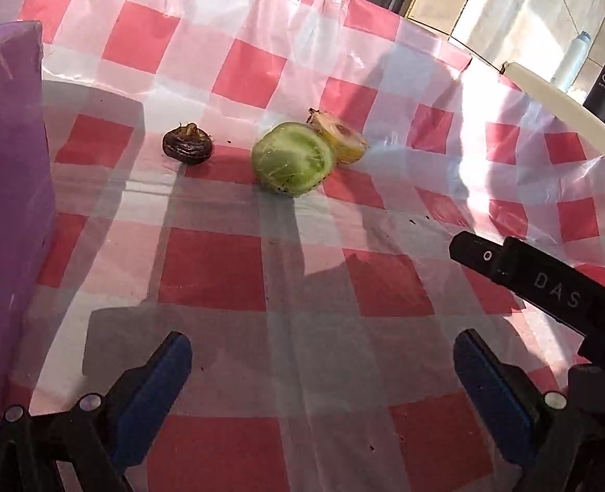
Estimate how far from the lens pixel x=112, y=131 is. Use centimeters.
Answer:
It's roughly 22.5 cm from the lens.
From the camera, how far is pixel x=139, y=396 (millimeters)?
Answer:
About 72 mm from the camera.
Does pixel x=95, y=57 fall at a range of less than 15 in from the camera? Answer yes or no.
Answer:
Yes
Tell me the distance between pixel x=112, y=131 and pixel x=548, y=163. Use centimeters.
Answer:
roughly 50.8 cm
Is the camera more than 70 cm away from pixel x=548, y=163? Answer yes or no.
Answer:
No
